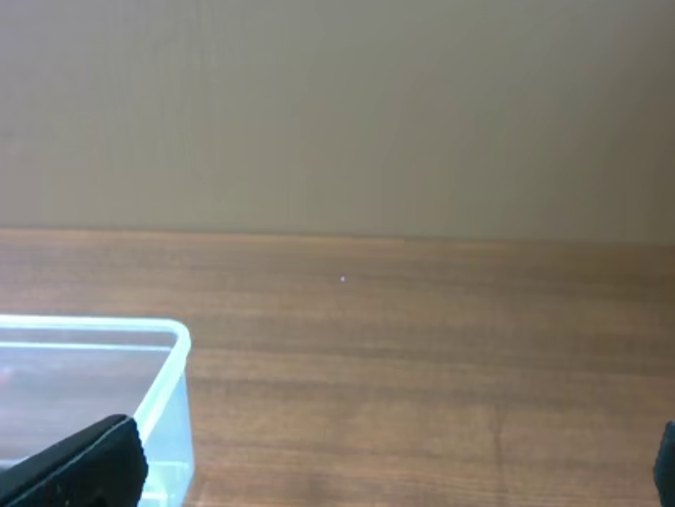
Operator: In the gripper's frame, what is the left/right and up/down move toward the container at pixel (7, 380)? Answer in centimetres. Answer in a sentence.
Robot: It's 22.6 cm to the left and 12.2 cm down in the gripper's frame.
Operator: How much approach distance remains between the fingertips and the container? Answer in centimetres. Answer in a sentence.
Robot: The container lies ahead of the gripper tips, along the gripper axis, by 16.9 cm.
